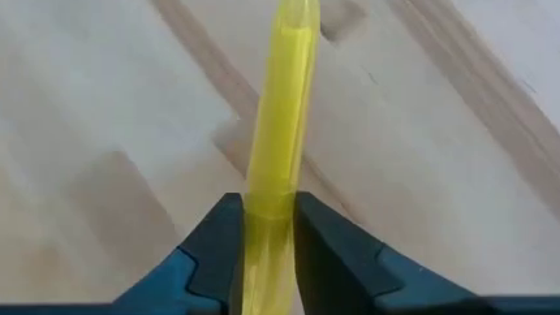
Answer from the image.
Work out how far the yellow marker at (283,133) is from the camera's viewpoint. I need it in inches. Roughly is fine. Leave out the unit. 4
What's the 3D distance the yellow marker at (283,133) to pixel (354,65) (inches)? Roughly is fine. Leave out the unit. 3
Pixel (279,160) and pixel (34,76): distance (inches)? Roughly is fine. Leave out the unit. 5
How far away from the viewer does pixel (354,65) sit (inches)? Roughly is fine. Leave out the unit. 6
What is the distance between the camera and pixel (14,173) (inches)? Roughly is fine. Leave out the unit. 6
